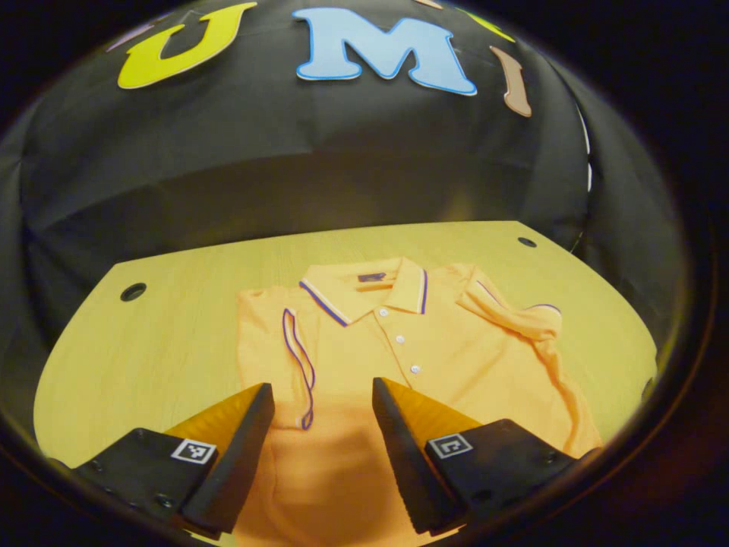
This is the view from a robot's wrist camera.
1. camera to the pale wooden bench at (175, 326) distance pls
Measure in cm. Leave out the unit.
23.6
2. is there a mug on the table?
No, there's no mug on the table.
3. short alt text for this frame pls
Gripper over an orange polo shirt on a table
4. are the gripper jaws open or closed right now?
open
